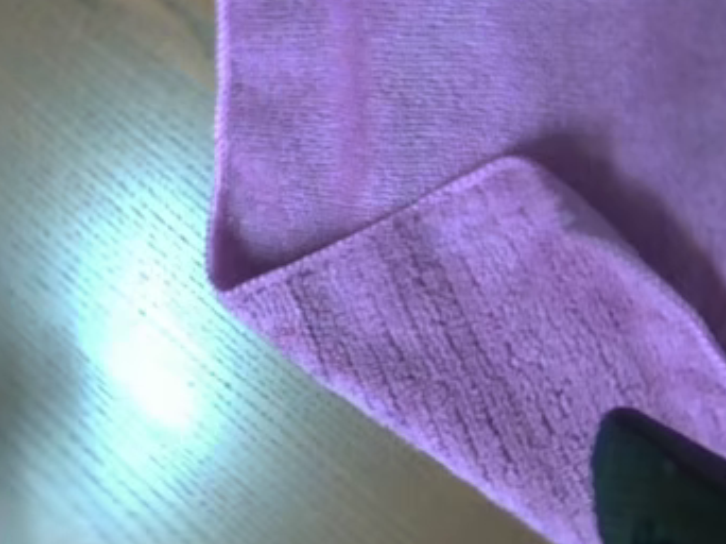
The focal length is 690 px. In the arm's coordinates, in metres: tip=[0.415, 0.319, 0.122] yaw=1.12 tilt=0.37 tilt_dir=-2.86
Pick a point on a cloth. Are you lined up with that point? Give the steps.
Cloth: pixel (586, 202)
Going straight down, the gripper lands at: (380, 261)
Error right in the image ≈ 0.059 m
Error up in the image ≈ 0.021 m
Image right, in the arm's axes = (cos(yaw), sin(yaw)) = (cos(1.12), sin(1.12)) = (0.436, 0.900)
Image up, in the arm's axes = (-sin(yaw), cos(yaw)) = (-0.900, 0.436)
Move = error right × image right + error up × image up = 0.059 × (0.436, 0.900) + 0.021 × (-0.900, 0.436) = (0.007, 0.062) m
Target = tip + move = (0.415, 0.319) + (0.007, 0.062) = (0.422, 0.381) m
Distance to move = √(0.007² + 0.062²) = 0.062 m
Lined up (within 0.02 m)? 0.062 ≥ 0.02, so no
